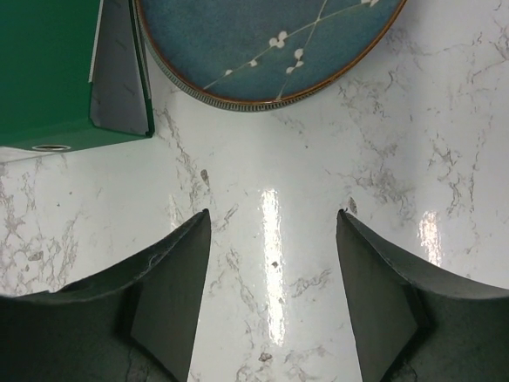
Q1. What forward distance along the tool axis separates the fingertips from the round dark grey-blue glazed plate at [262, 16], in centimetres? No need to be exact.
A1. 17 centimetres

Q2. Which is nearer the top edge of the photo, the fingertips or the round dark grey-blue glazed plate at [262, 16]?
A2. the round dark grey-blue glazed plate at [262, 16]

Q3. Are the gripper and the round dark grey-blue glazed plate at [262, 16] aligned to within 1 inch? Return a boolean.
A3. true

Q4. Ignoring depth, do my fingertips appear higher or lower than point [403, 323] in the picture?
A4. higher

